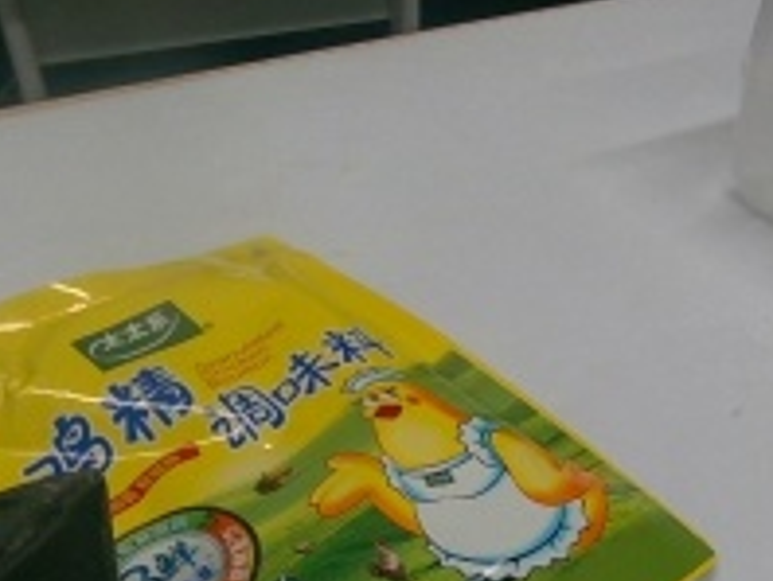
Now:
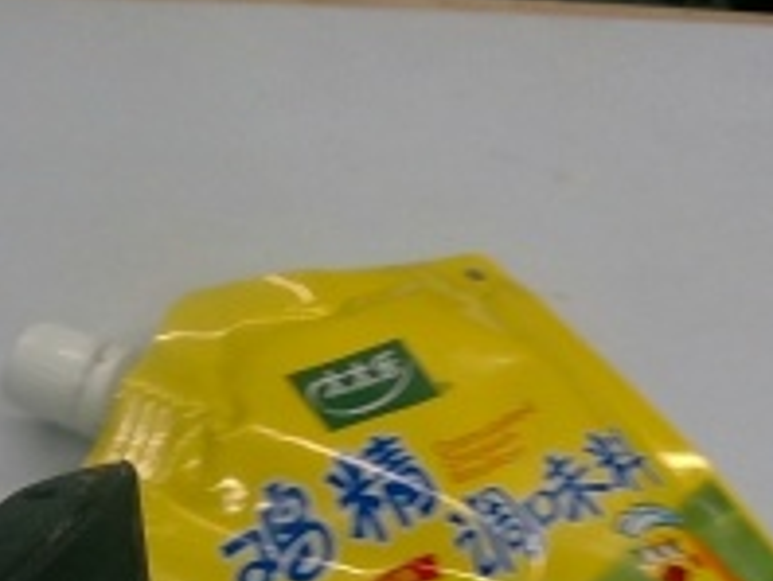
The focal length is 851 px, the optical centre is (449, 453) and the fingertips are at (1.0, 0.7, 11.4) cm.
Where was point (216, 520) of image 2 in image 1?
[17, 452]
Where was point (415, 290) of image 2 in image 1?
[193, 269]
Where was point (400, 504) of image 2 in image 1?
[163, 411]
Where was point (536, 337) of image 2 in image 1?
[301, 280]
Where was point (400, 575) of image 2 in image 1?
[166, 460]
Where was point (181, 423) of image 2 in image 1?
out of view
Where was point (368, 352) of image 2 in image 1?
[143, 314]
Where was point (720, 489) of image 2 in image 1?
[462, 355]
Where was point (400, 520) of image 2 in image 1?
[164, 422]
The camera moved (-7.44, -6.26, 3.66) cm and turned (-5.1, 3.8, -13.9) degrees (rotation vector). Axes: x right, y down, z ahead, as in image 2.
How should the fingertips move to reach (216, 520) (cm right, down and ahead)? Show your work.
Match in image 1: (17, 452)
Lens distortion: small
Corrected for the turn = (17, 452) rotated by (5.1, -3.8, 13.9) degrees = (-38, 259)
Disparity in y = 259 - 520 = -261 px
Pixels from centre = 259 - 453 = -194 px
Depth = (focal length * move down - pixels from centre * move ahead) / disparity = (851 * (-6.26) - (-194) * 3.66) / (-261) = (-5327.26 - (-710.04)) / (-261) = -4617.22 / (-261) = 17.7 cm
Right of the camera = (x - centre x) * depth / focal length = (216 - 449) * 17.7 / 851 = -4.8 cm
Down from the camera = (y - centre y) * depth / focal length = (520 - 453) * 17.7 / 851 = 1.4 cm
Offset = (right, down, depth) - fingertips = (-4.8, 1.4, 17.7) - (1.0, 0.7, 11.4) = (-5.8, 0.7, 6.3) cm
Between the fingers? no
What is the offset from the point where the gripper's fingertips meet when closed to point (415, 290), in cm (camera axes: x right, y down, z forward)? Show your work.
Match in image 1: (193, 269)
Lens distortion: small
Corrected for the turn = (193, 269) rotated by (5.1, -3.8, 13.9) degrees = (187, 117)
Disparity in x = 187 - 415 = -228 px
Pixels from centre = 187 - 449 = -262 px
Depth = (focal length * move right - pixels from centre * move ahead) / disparity = (851 * (-7.44) - (-262) * 3.66) / (-228) = (-6331.44 - (-958.92)) / (-228) = -5372.52 / (-228) = 23.6 cm
Right of the camera = (x - centre x) * depth / focal length = (415 - 449) * 23.6 / 851 = -0.9 cm
Down from the camera = (y - centre y) * depth / focal length = (290 - 453) * 23.6 / 851 = -4.5 cm
Offset = (right, down, depth) - fingertips = (-0.9, -4.5, 23.6) - (1.0, 0.7, 11.4) = (-1.9, -5.2, 12.2) cm
Between the fingers? no
